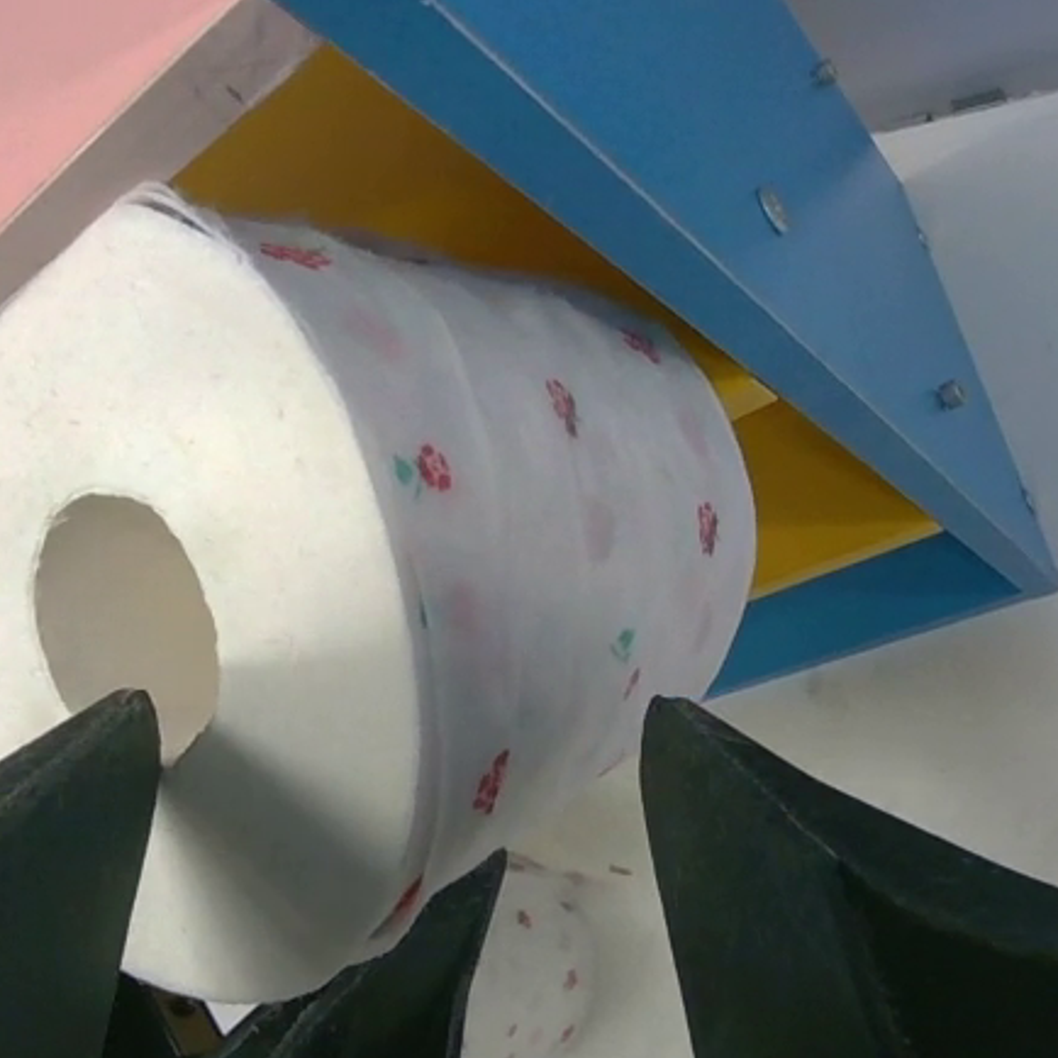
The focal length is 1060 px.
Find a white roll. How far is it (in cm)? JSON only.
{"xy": [330, 486], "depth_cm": 12.0}
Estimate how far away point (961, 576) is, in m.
0.421
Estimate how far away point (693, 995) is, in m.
0.120
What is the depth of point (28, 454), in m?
0.151
